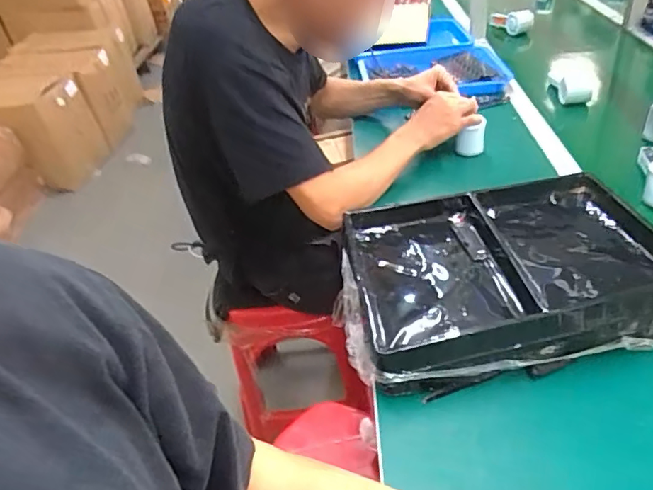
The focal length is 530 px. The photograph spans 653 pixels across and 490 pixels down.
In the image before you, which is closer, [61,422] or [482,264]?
[61,422]

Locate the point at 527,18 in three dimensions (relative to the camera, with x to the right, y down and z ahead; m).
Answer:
(0.579, -0.644, 1.496)

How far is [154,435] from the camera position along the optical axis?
296 mm

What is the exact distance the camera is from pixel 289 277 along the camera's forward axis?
1.118 metres

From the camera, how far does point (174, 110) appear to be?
889mm

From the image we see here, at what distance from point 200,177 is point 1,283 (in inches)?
27.12

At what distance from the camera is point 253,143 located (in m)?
0.786

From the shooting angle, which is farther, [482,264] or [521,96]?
[521,96]

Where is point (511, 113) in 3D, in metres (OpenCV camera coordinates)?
(0.384, -0.270, 1.069)

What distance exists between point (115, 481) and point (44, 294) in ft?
0.306

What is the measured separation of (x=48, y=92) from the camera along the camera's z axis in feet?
8.459

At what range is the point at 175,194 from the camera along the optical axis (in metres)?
2.849

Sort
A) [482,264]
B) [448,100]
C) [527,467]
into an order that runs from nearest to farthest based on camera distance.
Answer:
[527,467] → [482,264] → [448,100]

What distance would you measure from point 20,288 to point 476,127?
807 millimetres

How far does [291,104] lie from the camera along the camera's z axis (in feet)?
2.604

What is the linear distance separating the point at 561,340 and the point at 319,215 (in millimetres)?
424

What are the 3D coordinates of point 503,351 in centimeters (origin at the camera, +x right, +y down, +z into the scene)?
(18.7, 11.2, 52.6)

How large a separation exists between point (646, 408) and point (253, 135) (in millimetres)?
607

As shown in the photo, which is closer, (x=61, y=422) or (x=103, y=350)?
(x=61, y=422)

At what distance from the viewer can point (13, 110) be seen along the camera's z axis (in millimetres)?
2532

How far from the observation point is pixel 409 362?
1.714ft

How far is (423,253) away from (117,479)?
0.506m

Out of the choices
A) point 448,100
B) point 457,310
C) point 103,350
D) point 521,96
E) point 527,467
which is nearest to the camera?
point 103,350
